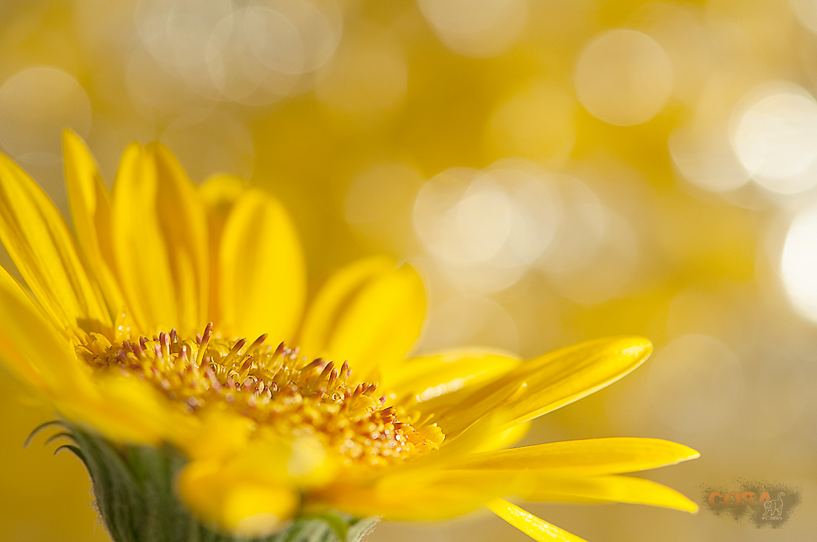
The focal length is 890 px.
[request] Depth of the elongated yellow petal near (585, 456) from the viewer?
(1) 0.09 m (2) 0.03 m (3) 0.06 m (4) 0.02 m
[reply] 3
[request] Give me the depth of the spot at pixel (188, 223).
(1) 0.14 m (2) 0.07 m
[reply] 2
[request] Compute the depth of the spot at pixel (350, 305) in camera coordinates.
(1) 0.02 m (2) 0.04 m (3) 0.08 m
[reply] 3
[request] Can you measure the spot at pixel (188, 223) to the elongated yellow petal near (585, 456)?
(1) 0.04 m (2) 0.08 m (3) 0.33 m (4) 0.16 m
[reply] 1
